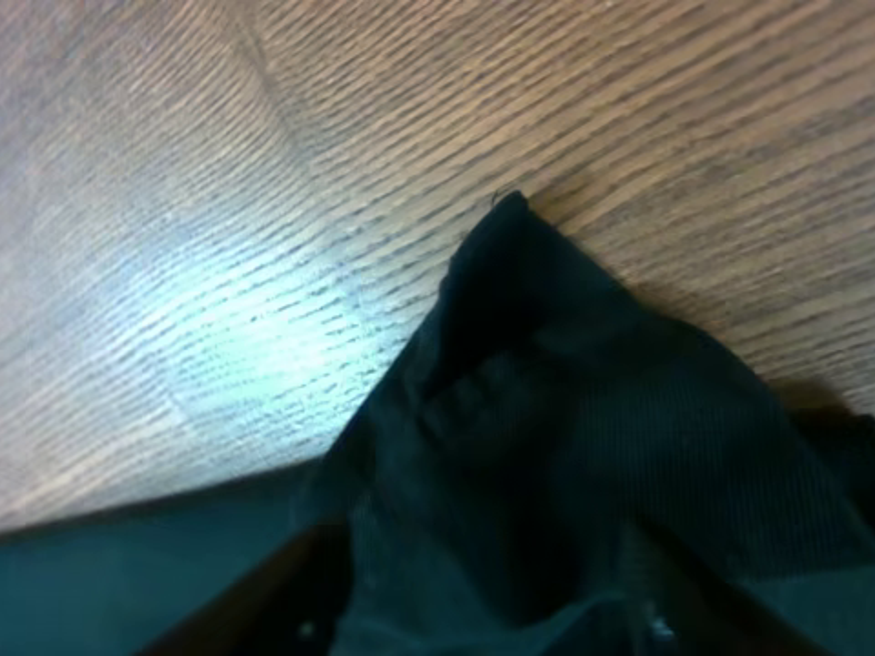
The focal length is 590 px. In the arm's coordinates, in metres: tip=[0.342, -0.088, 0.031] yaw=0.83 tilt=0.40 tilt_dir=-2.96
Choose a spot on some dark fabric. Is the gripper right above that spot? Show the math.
Dark fabric: at (584, 491)
Going straight down, the gripper lands at: (542, 453)
Gap right in the picture ≈ 0.010 m
Gap up in the picture ≈ -0.008 m
Picture right, in the arm's axes = (cos(yaw), sin(yaw)) = (cos(0.83), sin(0.83)) = (0.675, 0.738)
Picture up, in the arm's axes = (-sin(yaw), cos(yaw)) = (-0.738, 0.675)
Move = gap right × picture right + gap up × picture up = 0.010 × (0.675, 0.738) + (-0.008) × (-0.738, 0.675) = (0.013, 0.002) m
Target = tip + move = (0.342, -0.088) + (0.013, 0.002) = (0.355, -0.086) m
Length of the move = √(0.013² + 0.002²) = 0.013 m
Lined up (within 0.02 m)? 0.013 < 0.02, so yes
